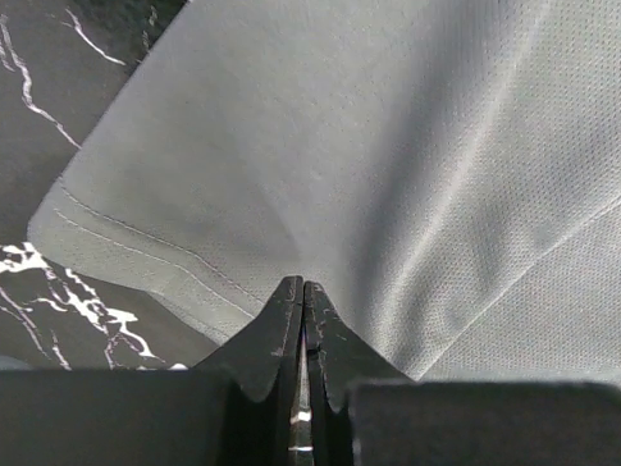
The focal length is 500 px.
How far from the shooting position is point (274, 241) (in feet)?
0.53

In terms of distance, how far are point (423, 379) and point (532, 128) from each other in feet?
0.34

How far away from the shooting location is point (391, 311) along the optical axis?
0.586 ft

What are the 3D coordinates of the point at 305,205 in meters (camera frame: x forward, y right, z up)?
(0.155, -0.002, 0.009)

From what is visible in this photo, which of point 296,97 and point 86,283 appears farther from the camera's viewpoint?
point 86,283

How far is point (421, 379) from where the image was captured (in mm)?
197

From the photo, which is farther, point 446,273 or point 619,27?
point 446,273

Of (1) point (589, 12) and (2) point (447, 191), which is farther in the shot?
(2) point (447, 191)

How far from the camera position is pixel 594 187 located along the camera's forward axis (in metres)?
0.15

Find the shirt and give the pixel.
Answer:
(411,109)

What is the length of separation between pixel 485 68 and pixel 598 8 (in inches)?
1.20

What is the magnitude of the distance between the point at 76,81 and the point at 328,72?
68 mm

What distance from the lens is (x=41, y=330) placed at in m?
0.18

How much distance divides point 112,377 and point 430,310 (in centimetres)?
15.6

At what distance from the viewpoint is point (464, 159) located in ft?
0.48

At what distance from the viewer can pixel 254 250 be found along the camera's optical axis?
0.537 feet

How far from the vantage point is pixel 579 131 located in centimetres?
14.3

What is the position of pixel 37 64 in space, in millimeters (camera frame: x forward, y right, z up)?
(130, -72, 44)
